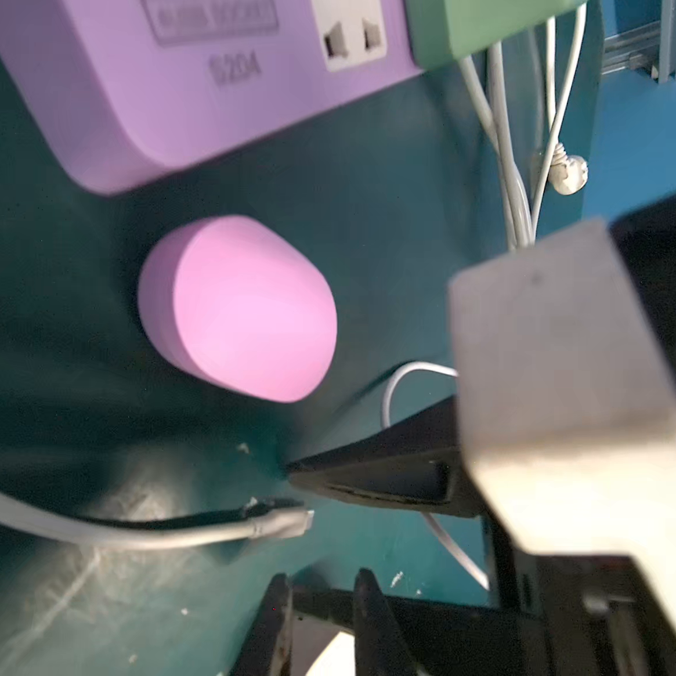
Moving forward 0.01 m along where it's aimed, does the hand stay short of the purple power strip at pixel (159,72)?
yes
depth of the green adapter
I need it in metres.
0.115
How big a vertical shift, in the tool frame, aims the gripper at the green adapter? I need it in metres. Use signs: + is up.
0.121
